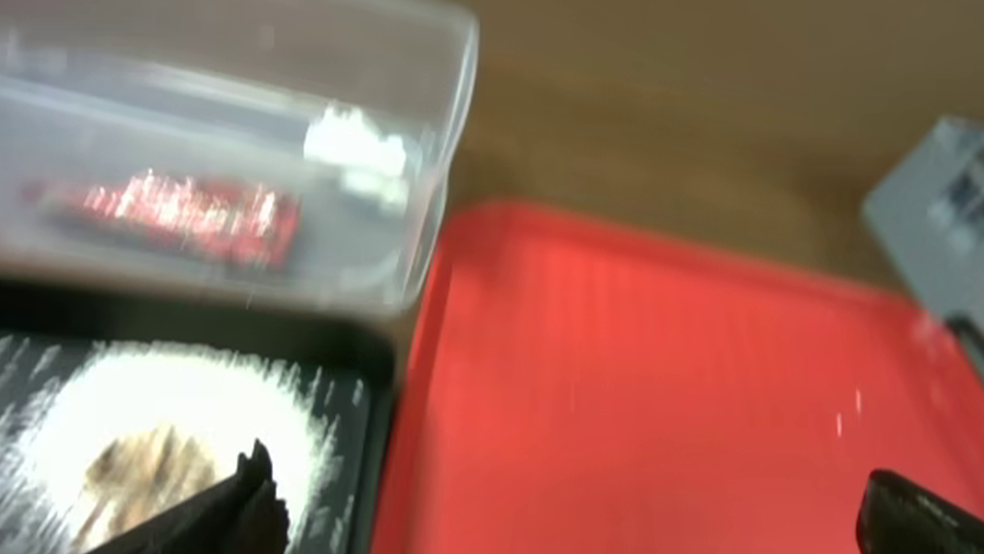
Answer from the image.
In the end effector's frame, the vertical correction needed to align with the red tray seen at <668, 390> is 14.5 cm down.
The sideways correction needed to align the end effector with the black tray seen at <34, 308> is 23.9 cm left.
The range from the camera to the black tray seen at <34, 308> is 26.4 cm.
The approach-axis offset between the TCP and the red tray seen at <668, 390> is 23.3 cm.
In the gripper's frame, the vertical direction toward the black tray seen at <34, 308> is down.
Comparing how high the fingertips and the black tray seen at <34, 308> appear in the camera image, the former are lower.
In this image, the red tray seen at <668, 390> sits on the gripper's right.
